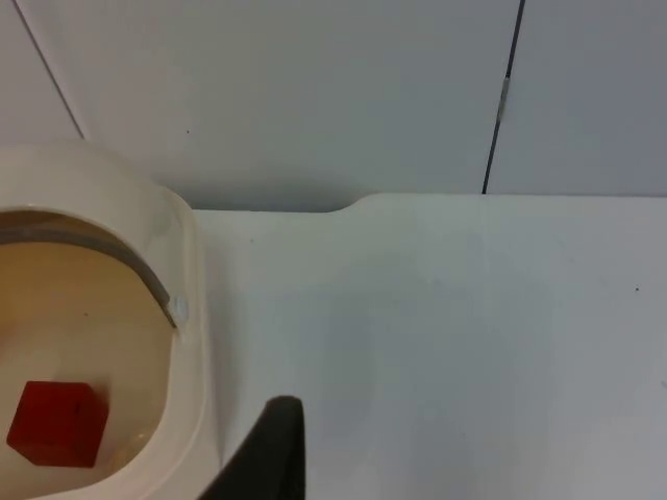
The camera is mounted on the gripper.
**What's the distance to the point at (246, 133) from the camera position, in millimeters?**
611 millimeters

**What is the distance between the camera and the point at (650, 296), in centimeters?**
57.3 centimeters

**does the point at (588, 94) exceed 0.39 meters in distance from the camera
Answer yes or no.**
yes

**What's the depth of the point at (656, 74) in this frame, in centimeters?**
52.0 centimeters

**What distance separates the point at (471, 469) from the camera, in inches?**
19.3 inches

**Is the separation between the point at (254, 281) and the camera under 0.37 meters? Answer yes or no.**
no

